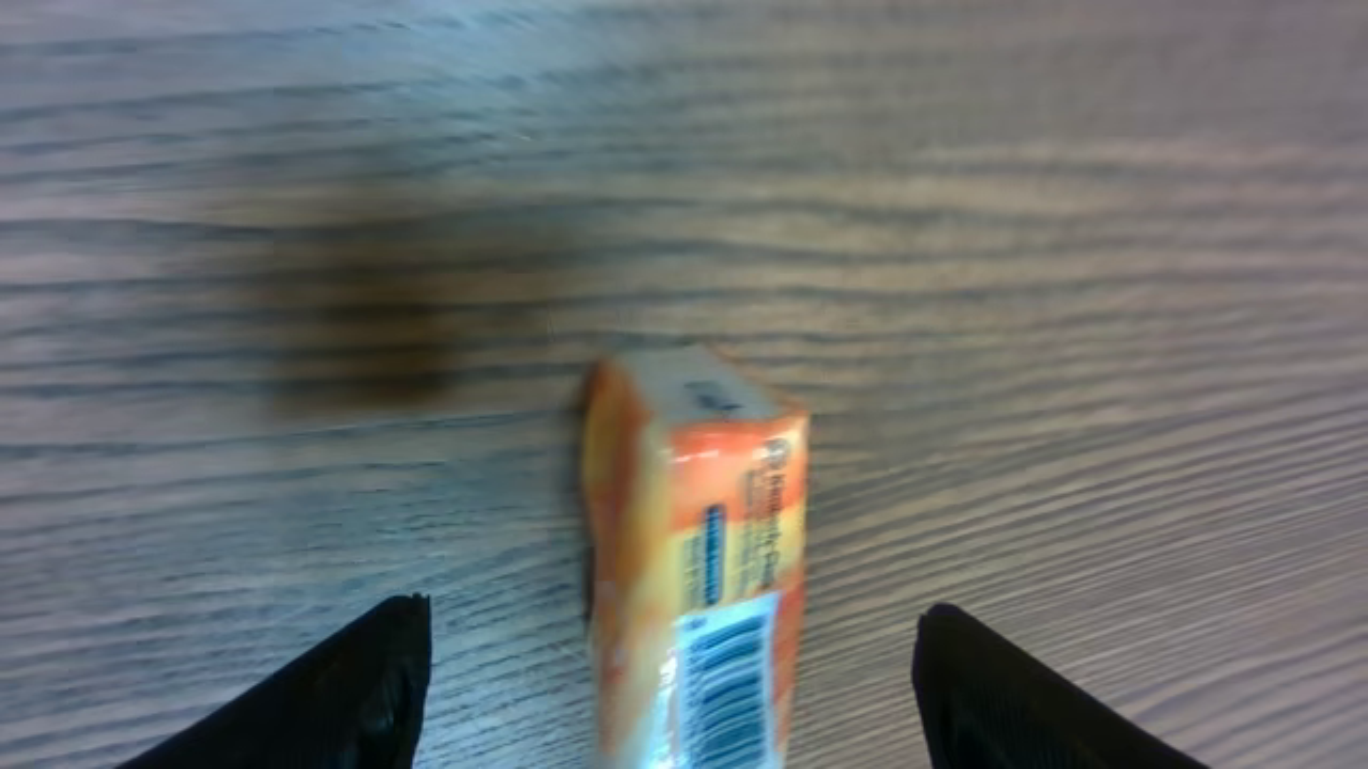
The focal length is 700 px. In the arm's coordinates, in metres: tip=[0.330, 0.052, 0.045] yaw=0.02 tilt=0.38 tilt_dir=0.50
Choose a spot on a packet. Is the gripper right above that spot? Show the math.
Packet: at (695, 438)
Where the gripper would land: (676, 636)
Gap right in the image ~ 0.003 m
Gap up in the image ~ 0.029 m
Image right, in the arm's axes = (cos(yaw), sin(yaw)) = (cos(0.02), sin(0.02)) = (1.000, 0.020)
Image up, in the arm's axes = (-sin(yaw), cos(yaw)) = (-0.020, 1.000)
Move = gap right * image right + gap up * image up = 0.003 * (1.000, 0.020) + 0.029 * (-0.020, 1.000) = (0.002, 0.029) m
Target = tip + move = (0.330, 0.052) + (0.002, 0.029) = (0.332, 0.081) m
Distance to move = sqrt(0.002**2 + 0.029**2) = 0.029 m
Lined up (within 0.02 m)? 0.029 >= 0.02, so no
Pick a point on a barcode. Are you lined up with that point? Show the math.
Barcode: at (723, 682)
Where the gripper would land: (676, 636)
Gap right in the image ~ 0.006 m
Gap up in the image ~ -0.007 m
Image right, in the arm's axes = (cos(yaw), sin(yaw)) = (cos(0.02), sin(0.02)) = (1.000, 0.020)
Image up, in the arm's axes = (-sin(yaw), cos(yaw)) = (-0.020, 1.000)
Move = gap right * image right + gap up * image up = 0.006 * (1.000, 0.020) + (-0.007) * (-0.020, 1.000) = (0.006, -0.007) m
Target = tip + move = (0.330, 0.052) + (0.006, -0.007) = (0.336, 0.045) m
Distance to move = sqrt(0.006**2 + (-0.007)**2) = 0.009 m
Lined up (within 0.02 m)? 0.009 < 0.02, so yes
